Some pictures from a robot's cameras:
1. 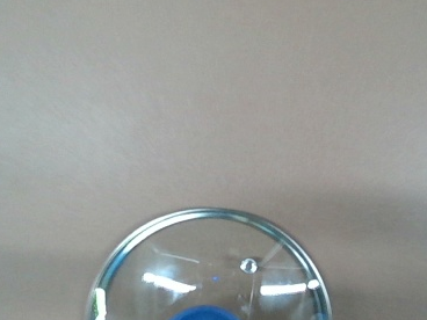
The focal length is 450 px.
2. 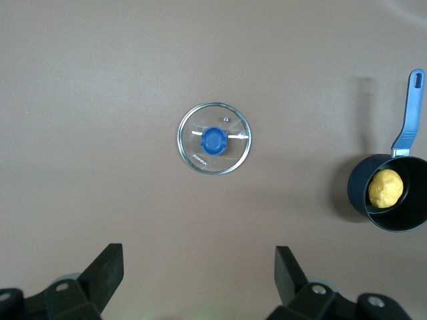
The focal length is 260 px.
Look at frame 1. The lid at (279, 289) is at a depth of 314 mm.
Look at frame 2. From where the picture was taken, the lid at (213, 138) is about 564 mm away.
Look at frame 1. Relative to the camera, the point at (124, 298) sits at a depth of 320 mm.
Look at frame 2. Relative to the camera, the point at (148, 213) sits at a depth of 647 mm.
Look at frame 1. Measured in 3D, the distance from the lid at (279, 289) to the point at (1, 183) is 210 mm.
